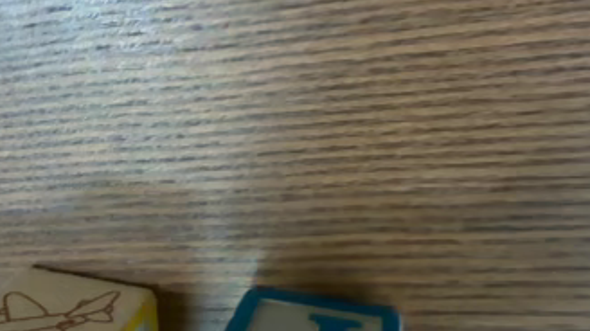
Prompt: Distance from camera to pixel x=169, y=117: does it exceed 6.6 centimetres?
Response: yes

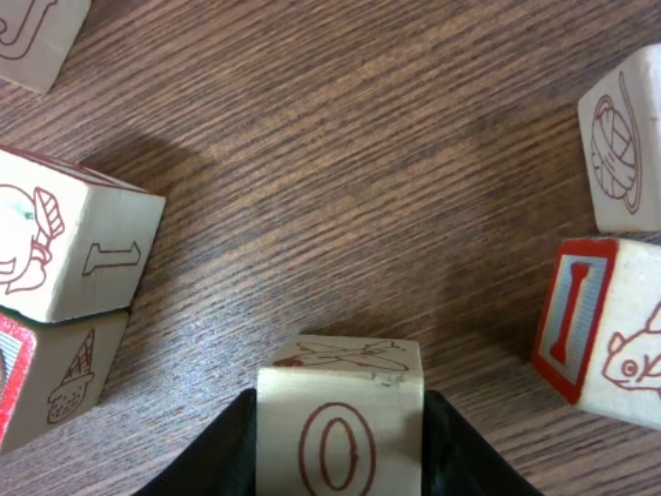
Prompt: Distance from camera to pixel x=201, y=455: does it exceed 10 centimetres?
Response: no

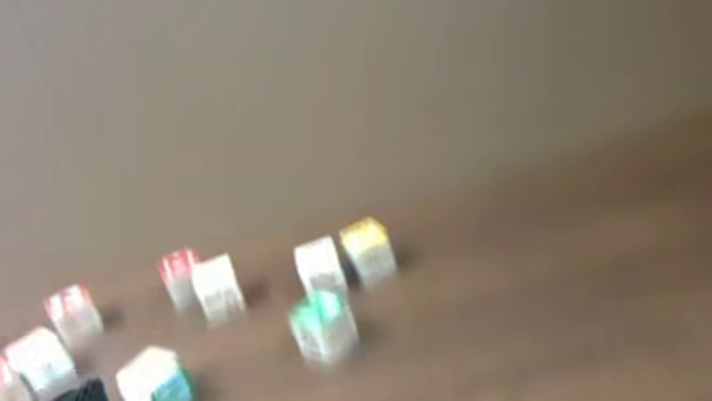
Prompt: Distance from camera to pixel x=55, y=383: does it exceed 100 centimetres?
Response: no

